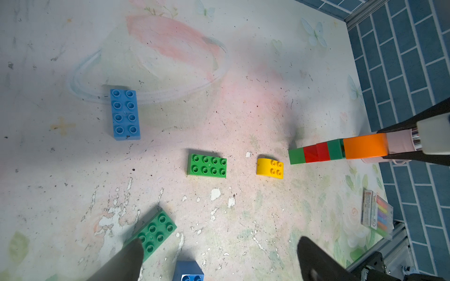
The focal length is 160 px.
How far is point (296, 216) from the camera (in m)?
0.350
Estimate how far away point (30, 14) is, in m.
0.205
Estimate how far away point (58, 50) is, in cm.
21.2
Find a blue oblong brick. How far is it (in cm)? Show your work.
Location: (124, 114)
Edge pixels: (123, 89), (127, 139)
Apparent size = √((127 − 123)² + (139 − 89)²) = 50 px
Physical size ≈ 6.6 cm
Distance = focal length × physical size / apparent size = 160 × 6.6 / 50 = 21.1 cm
